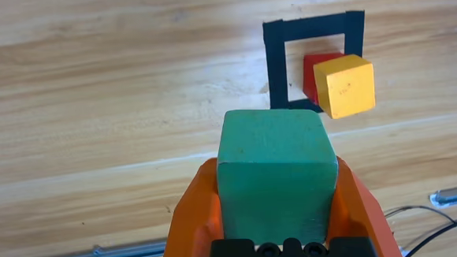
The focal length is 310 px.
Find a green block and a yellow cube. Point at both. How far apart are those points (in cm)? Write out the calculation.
Green block: at (277, 162), depth ≈ 10.2 cm
Yellow cube: at (343, 78), depth ≈ 25.0 cm
Gap across the image ≈ 9.1 cm
Depth gap = 25.0 - 10.2 = 14.8 cm
Distance = sqrt(gap across the image^2 + depth gap^2) = sqrt(9.1^2 + 14.8^2) = 17.4 cm
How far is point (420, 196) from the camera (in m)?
0.424
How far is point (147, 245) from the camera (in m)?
0.392
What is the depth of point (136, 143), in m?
0.336
